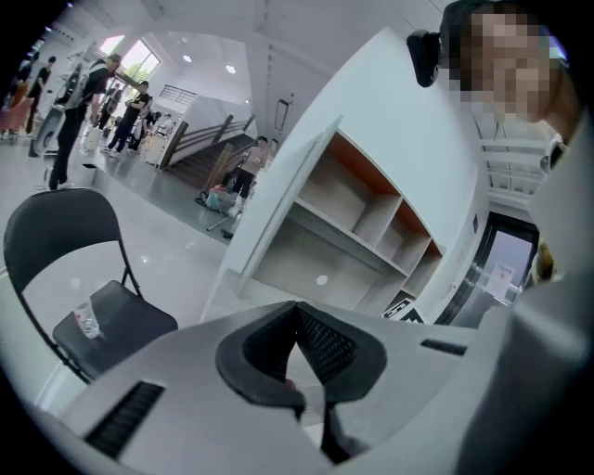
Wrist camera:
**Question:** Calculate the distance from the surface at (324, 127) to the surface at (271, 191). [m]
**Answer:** Around 0.290 m

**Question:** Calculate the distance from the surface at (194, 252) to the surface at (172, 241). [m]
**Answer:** Around 0.318 m

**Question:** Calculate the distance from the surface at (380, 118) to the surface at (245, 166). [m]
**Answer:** Around 3.567 m

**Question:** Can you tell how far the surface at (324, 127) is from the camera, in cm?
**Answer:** Around 40.6 cm

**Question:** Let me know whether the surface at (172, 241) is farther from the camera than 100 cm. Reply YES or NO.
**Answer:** YES

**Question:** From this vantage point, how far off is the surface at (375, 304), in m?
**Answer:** Around 0.596 m

